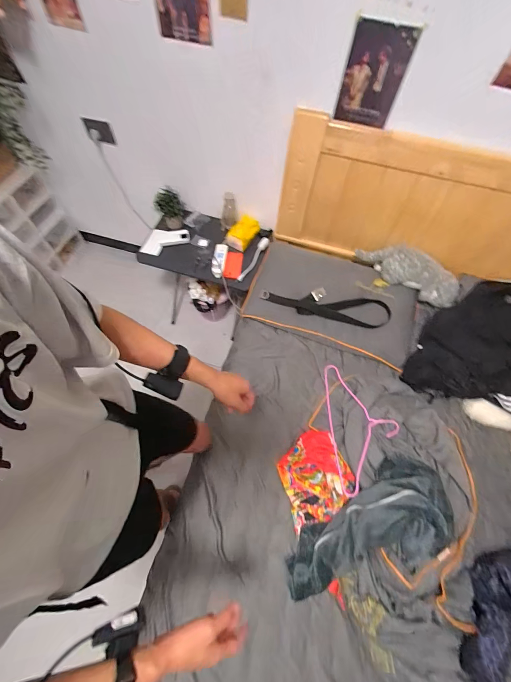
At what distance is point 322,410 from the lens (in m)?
1.08

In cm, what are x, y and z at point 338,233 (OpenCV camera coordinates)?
(39.1, -50.8, 141.1)

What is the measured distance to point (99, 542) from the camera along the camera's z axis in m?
0.50

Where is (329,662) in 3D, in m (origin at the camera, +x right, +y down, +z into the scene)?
(0.205, 0.888, 0.825)

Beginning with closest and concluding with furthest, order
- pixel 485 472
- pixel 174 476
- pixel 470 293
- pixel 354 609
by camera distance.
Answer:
pixel 354 609 < pixel 485 472 < pixel 470 293 < pixel 174 476

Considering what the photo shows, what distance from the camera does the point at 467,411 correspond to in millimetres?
1121

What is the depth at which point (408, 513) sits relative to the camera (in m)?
0.82

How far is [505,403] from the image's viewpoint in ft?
3.39

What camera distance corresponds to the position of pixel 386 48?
0.83 m

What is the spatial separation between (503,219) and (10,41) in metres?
2.02

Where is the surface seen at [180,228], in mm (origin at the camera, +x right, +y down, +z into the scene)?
(-379, -571, 1512)

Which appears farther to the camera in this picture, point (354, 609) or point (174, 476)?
point (174, 476)

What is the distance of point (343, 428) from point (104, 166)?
1698 mm

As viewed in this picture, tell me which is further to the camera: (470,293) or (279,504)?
(470,293)

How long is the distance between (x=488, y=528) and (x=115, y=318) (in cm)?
125.6

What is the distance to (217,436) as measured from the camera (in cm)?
105.8

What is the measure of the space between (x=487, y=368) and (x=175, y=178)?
67.83 inches

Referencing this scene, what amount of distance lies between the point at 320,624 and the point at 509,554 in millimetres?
592

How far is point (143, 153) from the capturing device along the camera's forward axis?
1484mm

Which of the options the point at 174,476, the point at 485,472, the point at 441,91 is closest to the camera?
the point at 441,91

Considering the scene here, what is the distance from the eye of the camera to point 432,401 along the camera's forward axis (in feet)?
3.71

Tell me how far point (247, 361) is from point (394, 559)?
2.434ft

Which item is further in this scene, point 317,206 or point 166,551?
point 317,206
